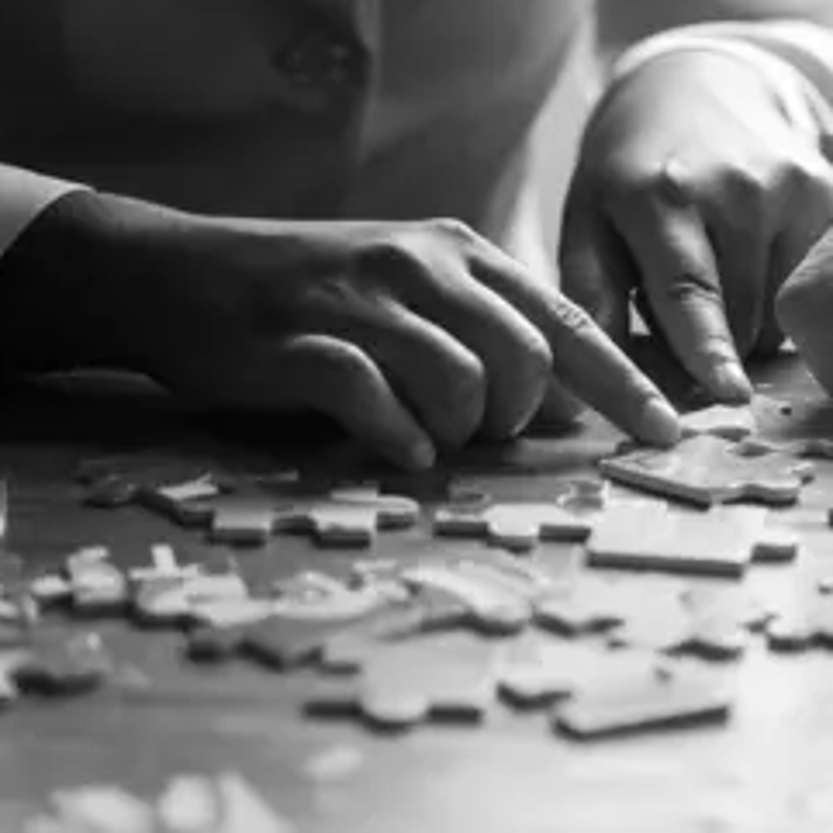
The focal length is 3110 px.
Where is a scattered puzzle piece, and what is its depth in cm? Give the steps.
Location: (285, 509)
Edge pixels: (143, 499), (419, 513)
Size in the image = sqrt((419 - 143)**2 + (513 - 499)**2) = 276 px
Actual size ~ 6.4 cm
Distance = focal length * actual size / size in the image = 3110 * 6.4 / 276 = 72.1 cm
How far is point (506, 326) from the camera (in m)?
0.78
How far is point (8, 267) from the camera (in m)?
0.82
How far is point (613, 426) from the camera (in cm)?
82.1
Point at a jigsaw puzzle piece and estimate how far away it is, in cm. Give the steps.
Location: (713, 471)
Edge pixels: (603, 468), (810, 475)
Size in the image = sqrt((810 - 603)**2 + (475 - 468)**2) = 207 px
Actual size ~ 5.1 cm
Distance = focal length * actual size / size in the image = 3110 * 5.1 / 207 = 76.6 cm
